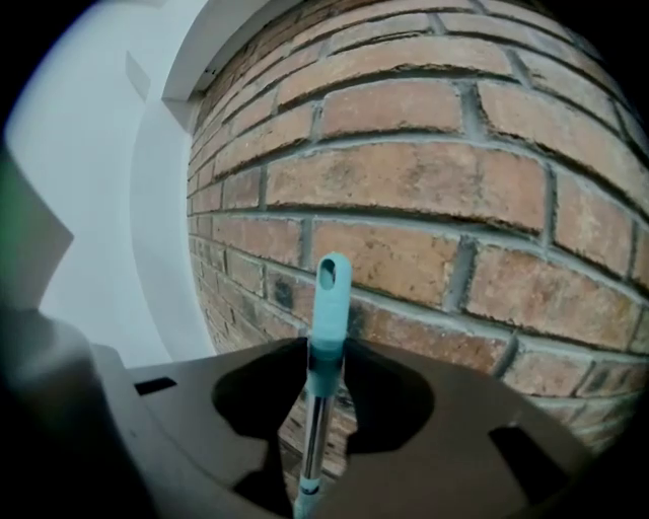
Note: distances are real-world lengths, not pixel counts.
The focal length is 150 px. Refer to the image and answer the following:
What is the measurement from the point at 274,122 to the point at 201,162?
0.297 metres

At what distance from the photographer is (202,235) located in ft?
0.991

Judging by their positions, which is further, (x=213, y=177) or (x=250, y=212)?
(x=213, y=177)

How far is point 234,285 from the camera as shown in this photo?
23.3 cm

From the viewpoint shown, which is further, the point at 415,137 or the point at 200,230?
the point at 200,230

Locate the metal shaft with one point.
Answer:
[315,431]

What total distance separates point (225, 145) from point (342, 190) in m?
0.250

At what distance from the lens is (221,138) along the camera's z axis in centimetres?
20.7

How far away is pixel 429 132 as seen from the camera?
0.223 feet

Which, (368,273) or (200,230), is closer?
(368,273)

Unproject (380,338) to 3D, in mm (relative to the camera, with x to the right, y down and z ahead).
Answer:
(43, 61, 108)

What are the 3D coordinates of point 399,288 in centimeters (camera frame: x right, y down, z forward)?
(4.9, 1.9, 9.6)

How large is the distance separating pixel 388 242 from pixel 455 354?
0.094 metres

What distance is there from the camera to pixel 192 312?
18.14 inches

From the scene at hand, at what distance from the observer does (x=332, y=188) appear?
111 mm

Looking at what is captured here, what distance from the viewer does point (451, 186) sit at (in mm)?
69

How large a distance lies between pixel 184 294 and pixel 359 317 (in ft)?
2.069

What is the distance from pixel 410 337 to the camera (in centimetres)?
9.6
